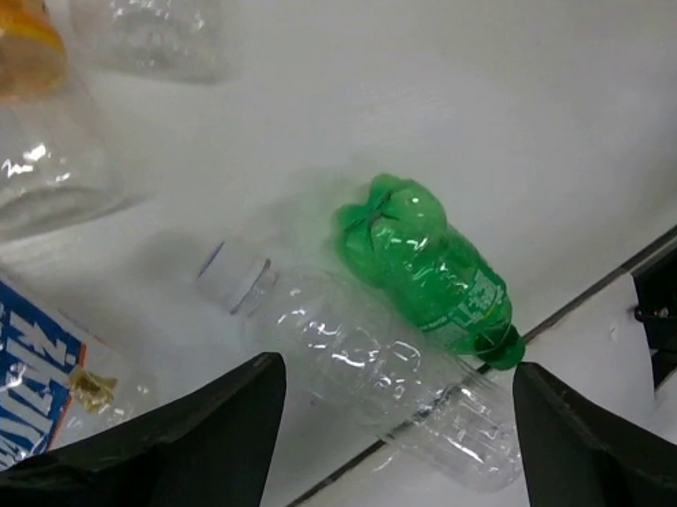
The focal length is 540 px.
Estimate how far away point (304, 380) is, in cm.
30.9
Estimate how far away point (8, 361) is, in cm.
17.8
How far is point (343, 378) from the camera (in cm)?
32.3
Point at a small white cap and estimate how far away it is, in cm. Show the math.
Position in the image: (233, 267)
Edges: (210, 301), (249, 246)
Apparent size = sqrt((249 - 210)**2 + (301 - 246)**2) = 67 px
Physical size ~ 3.2 cm
Distance = focal length * physical size / apparent size = 540 * 3.2 / 67 = 25.8 cm
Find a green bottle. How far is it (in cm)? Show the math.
Position in the image: (398, 243)
Edges: (401, 313), (470, 244)
Apparent size = sqrt((470 - 401)**2 + (313 - 244)**2) = 98 px
Physical size ~ 5.5 cm
Distance = focal length * physical size / apparent size = 540 * 5.5 / 98 = 30.3 cm
